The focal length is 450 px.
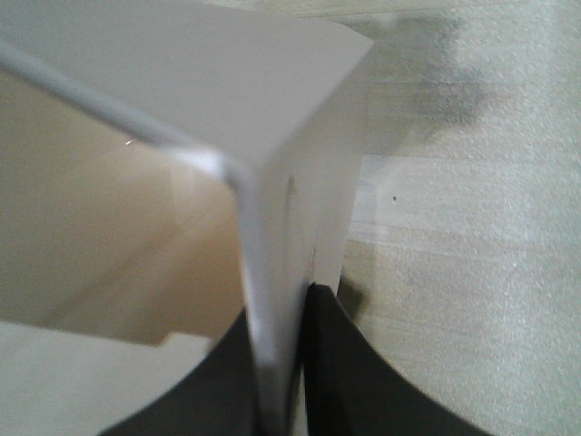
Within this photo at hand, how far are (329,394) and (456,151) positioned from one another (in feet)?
2.465

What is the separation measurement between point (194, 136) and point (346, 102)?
7.8 cm

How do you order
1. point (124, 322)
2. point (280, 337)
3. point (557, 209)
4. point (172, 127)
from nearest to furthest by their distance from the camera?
1. point (172, 127)
2. point (280, 337)
3. point (124, 322)
4. point (557, 209)

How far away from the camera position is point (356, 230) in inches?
32.48

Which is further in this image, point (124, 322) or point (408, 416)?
point (124, 322)

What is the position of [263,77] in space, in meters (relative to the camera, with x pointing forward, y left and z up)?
(0.094, 0.006, 0.026)

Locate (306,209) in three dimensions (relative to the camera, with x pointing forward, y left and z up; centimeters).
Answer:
(9.8, -0.3, -0.1)

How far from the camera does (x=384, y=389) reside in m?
0.075

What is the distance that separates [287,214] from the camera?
0.080 metres

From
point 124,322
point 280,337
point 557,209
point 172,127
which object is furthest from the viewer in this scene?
point 557,209

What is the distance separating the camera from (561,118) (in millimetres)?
704

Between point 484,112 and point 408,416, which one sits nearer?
point 408,416

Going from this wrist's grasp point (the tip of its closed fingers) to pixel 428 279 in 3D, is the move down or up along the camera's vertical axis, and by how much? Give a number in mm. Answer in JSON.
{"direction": "down", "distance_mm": 99}

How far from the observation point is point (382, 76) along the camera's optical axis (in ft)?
2.628

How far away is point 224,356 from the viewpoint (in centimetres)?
8.2

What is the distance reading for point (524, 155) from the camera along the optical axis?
2.376ft

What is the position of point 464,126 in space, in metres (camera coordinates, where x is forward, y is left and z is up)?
(0.755, -0.288, 0.129)

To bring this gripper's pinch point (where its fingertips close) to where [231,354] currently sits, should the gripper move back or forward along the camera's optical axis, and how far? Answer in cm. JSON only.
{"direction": "back", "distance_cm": 3.5}

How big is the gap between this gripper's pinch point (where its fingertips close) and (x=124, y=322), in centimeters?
24.9

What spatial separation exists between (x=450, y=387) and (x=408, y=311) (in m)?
0.137

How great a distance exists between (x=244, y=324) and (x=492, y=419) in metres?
0.638

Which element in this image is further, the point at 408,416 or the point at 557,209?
the point at 557,209

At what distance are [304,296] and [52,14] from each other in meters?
0.077

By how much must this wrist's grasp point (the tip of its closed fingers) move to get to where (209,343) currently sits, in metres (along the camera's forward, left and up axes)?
(0.129, 0.045, -0.047)

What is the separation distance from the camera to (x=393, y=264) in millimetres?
798

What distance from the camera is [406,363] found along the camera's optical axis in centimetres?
79.6

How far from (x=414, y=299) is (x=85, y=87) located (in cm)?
78.9
